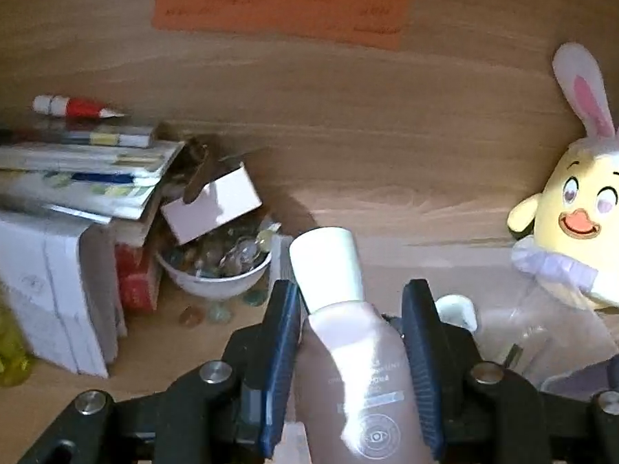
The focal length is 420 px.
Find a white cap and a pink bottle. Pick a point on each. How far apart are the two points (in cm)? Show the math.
White cap: pixel (324, 256), depth ≈ 11.9 cm
Pink bottle: pixel (354, 392), depth ≈ 10.0 cm
Difference in the image plane ≈ 3.4 cm
Depth difference = 11.9 - 10.0 = 1.9 cm
Total distance = √(difference in the image plane² + depth difference²) = √(3.4² + 1.9²) = 3.9 cm
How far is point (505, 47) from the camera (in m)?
0.38
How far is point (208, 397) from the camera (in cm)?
7.1
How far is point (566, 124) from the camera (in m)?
0.44
